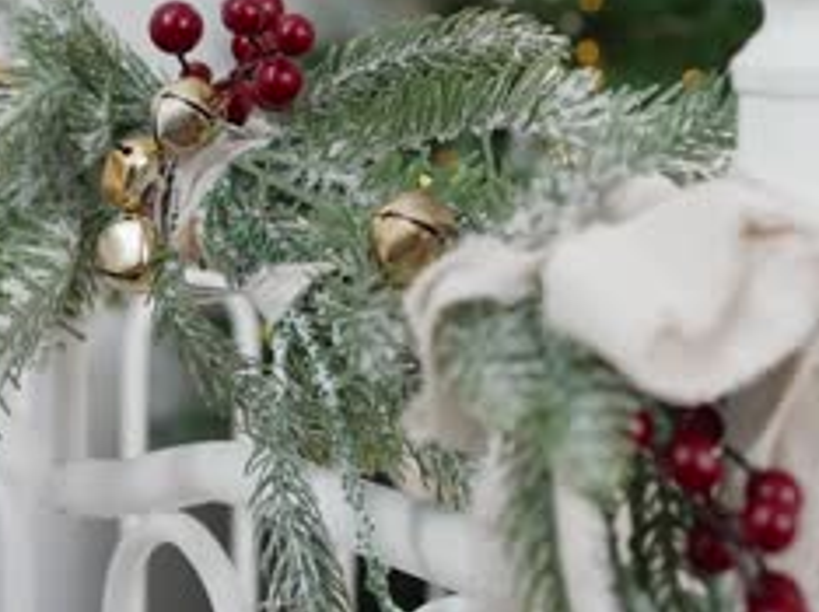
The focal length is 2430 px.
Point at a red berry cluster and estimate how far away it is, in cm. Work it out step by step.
Location: (250, 47)
Edges: (152, 19), (302, 71)
Size in the image = √((302 − 152)² + (71 − 19)²) = 159 px
Actual size ≈ 7.2 cm
Depth = focal length × actual size / size in the image = 2430 × 7.2 / 159 = 110.0 cm
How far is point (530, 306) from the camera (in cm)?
82.6
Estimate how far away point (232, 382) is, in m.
1.050
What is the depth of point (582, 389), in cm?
79.0
